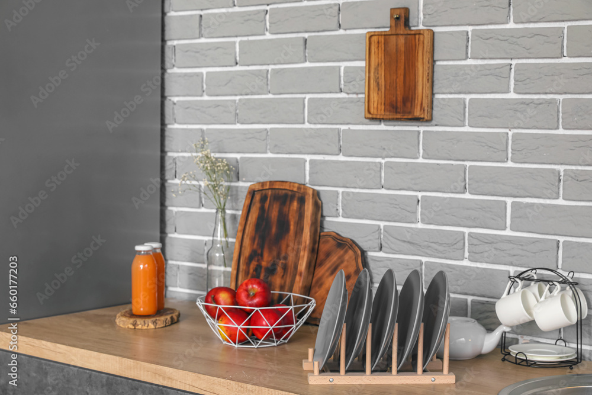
Q: Length of the straight line joining the gray plate at (384, 316) and the dried white flower sprig at (211, 179)? Answer in cm.
A: 63 cm
Q: Before the grasp: does the black metal mug stand at (577, 324) fit within a 20 cm grip aperture? Reply YES or NO.
A: YES
Q: Which is at a greater distance from the camera, the dried white flower sprig at (211, 179) or the white painted brick at (517, 42)?
A: the dried white flower sprig
Q: In the real world, how wide is the glass bottle vase at (219, 254)? Answer in cm.
A: 6 cm
Q: Next: overall length of the gray plate at (384, 316). Answer in cm.
A: 20 cm
Q: Along its longest axis, how long is the white painted brick at (517, 42)? Answer in cm.
A: 19 cm
